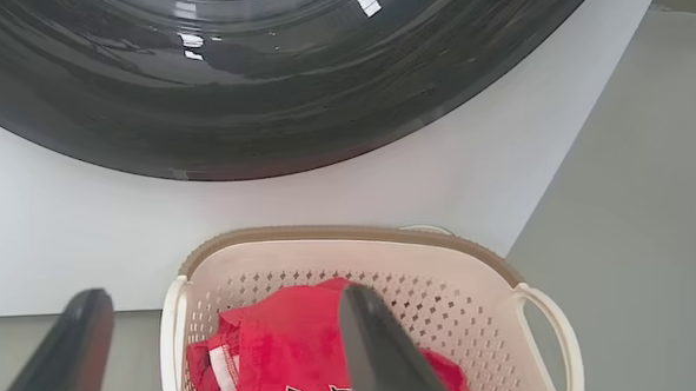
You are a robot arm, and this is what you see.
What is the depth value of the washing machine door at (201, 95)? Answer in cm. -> Roughly 38.9 centimeters from the viewpoint.
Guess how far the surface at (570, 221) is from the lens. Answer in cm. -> It's 85.7 centimeters away.
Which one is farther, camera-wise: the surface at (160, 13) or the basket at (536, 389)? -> the basket at (536, 389)
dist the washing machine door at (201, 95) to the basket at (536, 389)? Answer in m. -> Close to 0.346 meters.
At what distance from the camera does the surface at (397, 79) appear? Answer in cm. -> The surface at (397, 79) sits about 40.7 centimeters away.
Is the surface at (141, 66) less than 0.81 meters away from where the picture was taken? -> Yep
